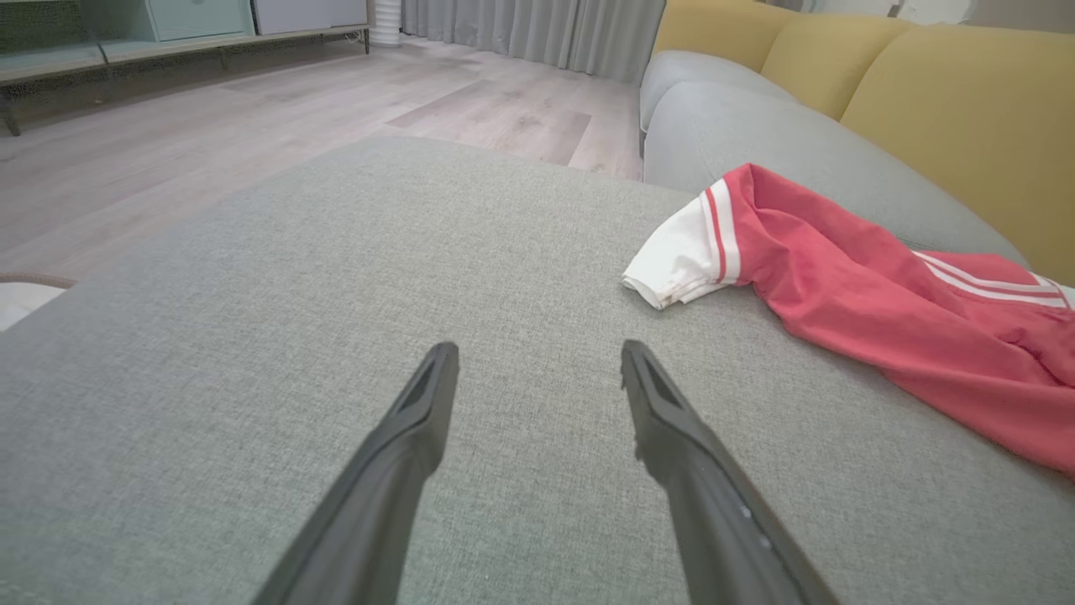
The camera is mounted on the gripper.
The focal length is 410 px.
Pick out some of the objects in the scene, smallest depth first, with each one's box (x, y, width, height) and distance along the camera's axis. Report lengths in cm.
- red and white garment: [623, 164, 452, 316]; 21.9 cm
- yellow and gray sofa: [640, 0, 435, 284]; 87.1 cm
- gray curtain: [402, 0, 263, 83]; 314.2 cm

